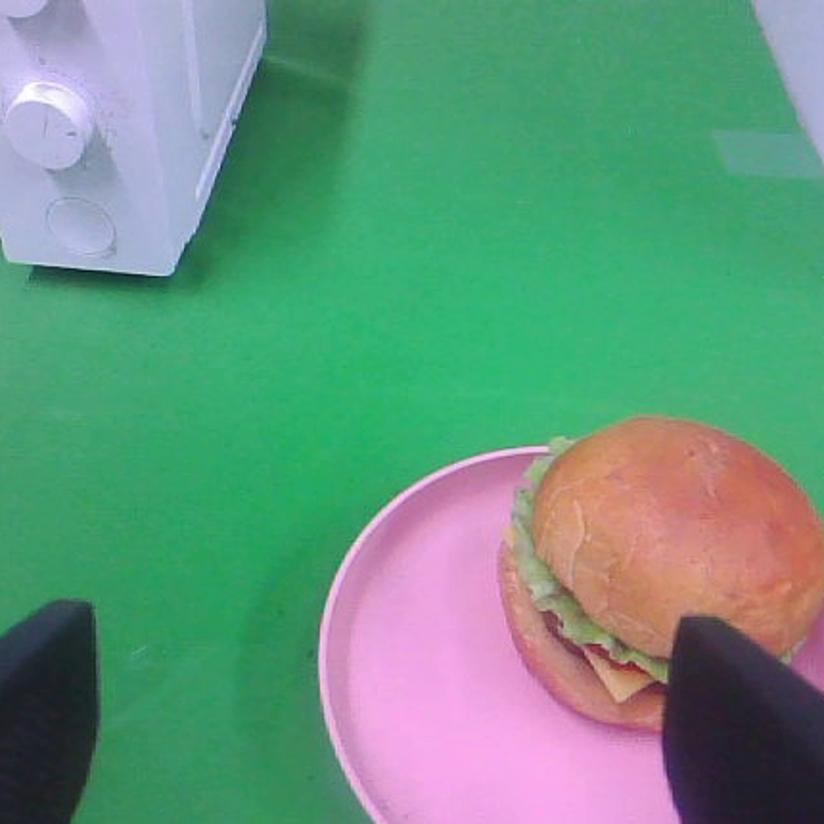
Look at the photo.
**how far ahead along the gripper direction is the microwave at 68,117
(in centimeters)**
35.5 centimeters

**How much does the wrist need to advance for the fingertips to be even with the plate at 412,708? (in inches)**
8.2 inches

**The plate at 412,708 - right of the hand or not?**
Yes

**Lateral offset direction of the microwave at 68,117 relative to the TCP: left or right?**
Left

